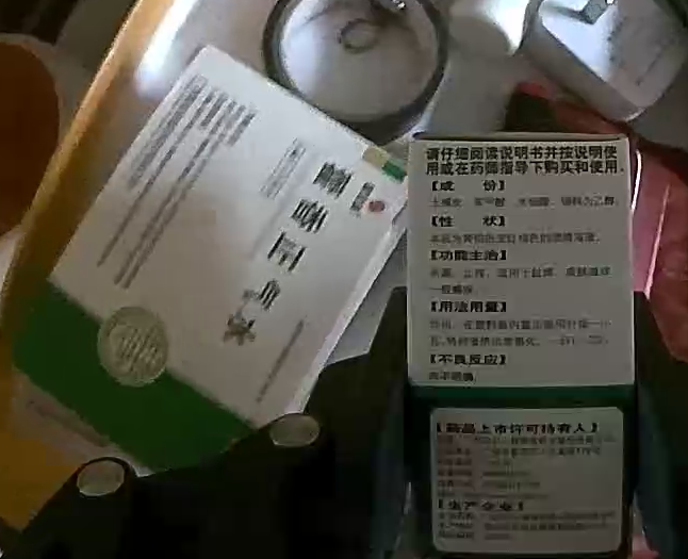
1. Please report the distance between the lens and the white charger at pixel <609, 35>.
7.4 inches
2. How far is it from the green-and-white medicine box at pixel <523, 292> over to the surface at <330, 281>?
2.8 inches
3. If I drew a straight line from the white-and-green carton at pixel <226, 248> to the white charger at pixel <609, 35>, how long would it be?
5.4 inches
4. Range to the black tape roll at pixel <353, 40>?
8.2 inches
